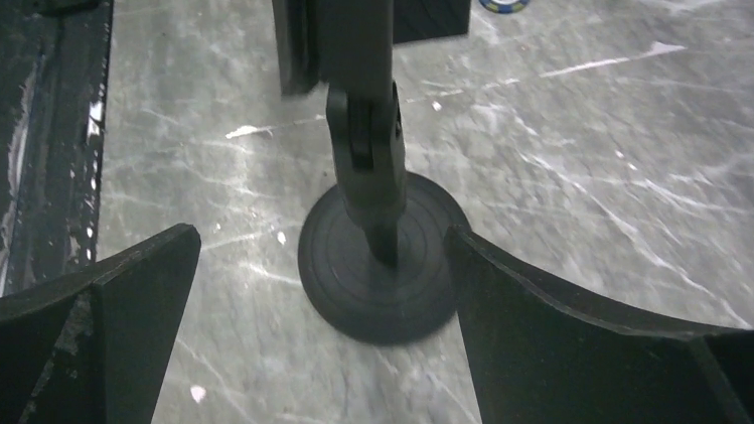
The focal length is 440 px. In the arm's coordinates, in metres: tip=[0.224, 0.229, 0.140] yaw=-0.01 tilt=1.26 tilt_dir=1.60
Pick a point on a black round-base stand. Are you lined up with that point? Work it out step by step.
Black round-base stand: pixel (388, 303)
Where the gripper would land, going straight down: (354, 289)
Gap right in the picture ≈ 0.020 m
Gap up in the picture ≈ -0.009 m
Picture right, in the arm's axes = (cos(yaw), sin(yaw)) = (cos(-0.01), sin(-0.01)) = (1.000, -0.010)
Picture up, in the arm's axes = (-sin(yaw), cos(yaw)) = (0.010, 1.000)
Move = gap right · picture right + gap up · picture up = 0.020 · (1.000, -0.010) + (-0.009) · (0.010, 1.000) = (0.020, -0.009) m
Goal = tip + move = (0.224, 0.229) + (0.020, -0.009) = (0.244, 0.220) m
Distance to move = √(0.020² + (-0.009)²) = 0.022 m
Lined up (within 0.02 m)? 0.022 ≥ 0.02, so no
